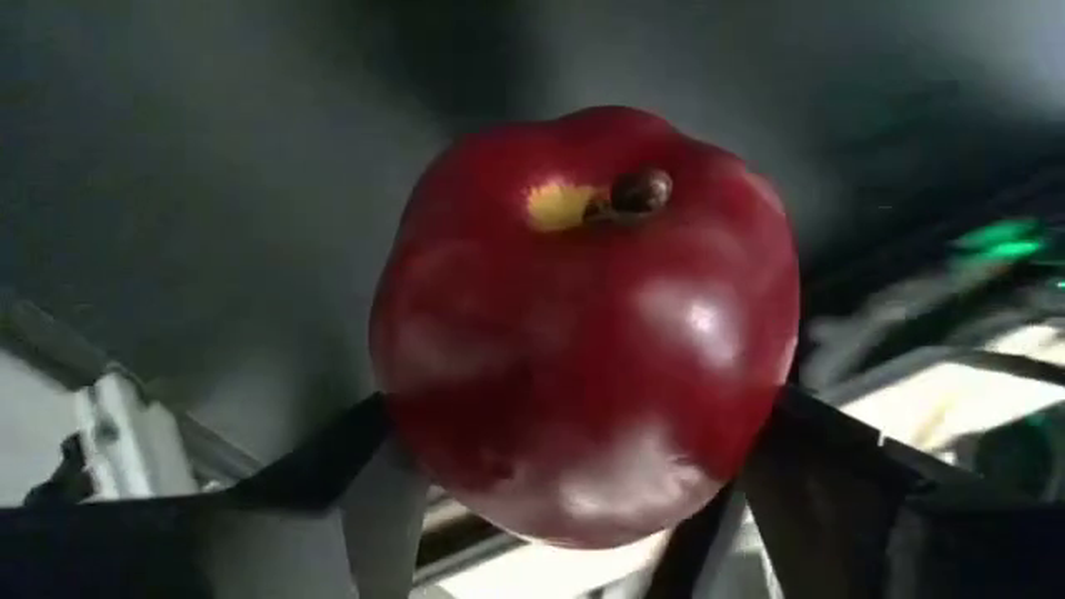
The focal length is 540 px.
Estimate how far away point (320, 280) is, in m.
0.187
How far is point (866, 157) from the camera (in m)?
0.195
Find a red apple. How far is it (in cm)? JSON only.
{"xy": [583, 316], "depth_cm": 6.7}
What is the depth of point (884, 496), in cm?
6.2
